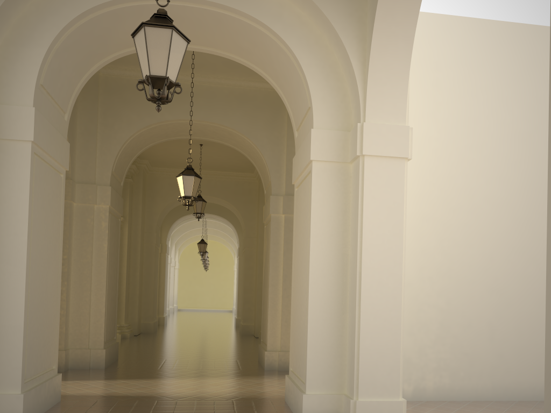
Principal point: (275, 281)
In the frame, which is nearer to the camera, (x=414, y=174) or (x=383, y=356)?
(x=383, y=356)

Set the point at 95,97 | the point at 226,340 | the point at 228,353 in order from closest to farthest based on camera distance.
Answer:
1. the point at 95,97
2. the point at 228,353
3. the point at 226,340

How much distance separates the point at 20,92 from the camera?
233 inches

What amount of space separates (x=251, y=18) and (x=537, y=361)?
7.27 meters

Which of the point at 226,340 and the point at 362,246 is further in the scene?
the point at 226,340

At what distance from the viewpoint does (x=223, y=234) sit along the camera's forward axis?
3650 centimetres

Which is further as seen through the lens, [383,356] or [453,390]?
[453,390]

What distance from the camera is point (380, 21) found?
19.3 feet

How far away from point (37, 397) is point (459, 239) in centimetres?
700

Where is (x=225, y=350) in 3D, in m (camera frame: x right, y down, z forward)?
(-1.49, 2.06, 14.09)

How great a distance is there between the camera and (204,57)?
9.77m

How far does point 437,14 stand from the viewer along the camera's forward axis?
26.8 feet

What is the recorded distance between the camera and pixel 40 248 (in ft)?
20.8

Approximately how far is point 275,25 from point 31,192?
3.89 metres

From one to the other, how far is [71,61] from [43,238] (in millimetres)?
2540

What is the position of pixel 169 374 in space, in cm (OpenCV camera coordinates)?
(-221, 193, 985)

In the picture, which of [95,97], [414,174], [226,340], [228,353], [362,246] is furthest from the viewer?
[226,340]

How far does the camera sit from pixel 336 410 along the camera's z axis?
6319 mm

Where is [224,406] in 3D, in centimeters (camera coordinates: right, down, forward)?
(-78, 191, 723)

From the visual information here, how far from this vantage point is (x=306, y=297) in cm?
650

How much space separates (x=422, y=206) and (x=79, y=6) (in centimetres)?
586

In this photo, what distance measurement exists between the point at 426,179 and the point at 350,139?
2.31m

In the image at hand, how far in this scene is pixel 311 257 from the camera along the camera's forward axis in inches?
251
